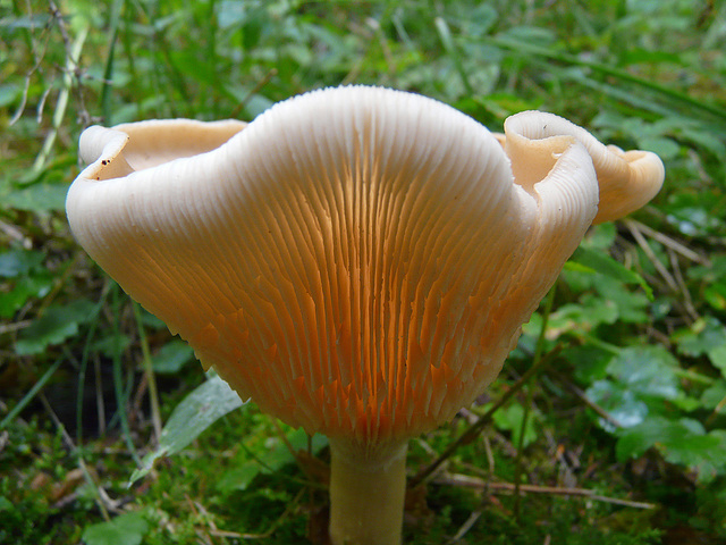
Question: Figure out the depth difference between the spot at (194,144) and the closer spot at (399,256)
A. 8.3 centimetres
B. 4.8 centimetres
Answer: B

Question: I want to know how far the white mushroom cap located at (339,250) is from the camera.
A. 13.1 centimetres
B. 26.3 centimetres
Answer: A

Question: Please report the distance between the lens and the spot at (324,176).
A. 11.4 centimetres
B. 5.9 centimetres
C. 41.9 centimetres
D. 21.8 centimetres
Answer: A

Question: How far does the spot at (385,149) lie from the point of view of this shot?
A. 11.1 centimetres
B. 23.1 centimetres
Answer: A

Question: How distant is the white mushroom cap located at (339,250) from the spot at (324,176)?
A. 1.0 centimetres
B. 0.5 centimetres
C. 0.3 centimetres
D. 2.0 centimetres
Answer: D

